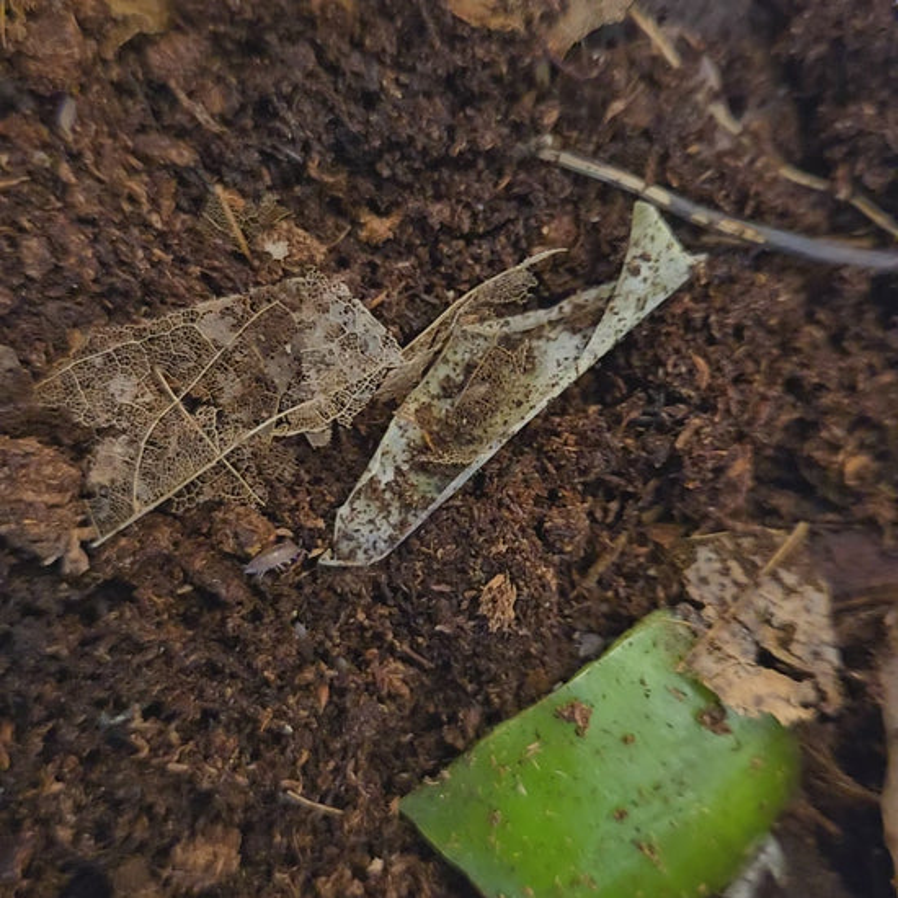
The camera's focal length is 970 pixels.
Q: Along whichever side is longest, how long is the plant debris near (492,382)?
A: 5.8 cm.
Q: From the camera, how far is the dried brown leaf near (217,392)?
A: 11.2 cm.
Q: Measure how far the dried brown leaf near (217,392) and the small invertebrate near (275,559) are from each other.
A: 2.0 cm.
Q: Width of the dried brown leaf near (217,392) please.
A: 2.3 cm.
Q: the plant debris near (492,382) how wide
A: 1.6 cm.
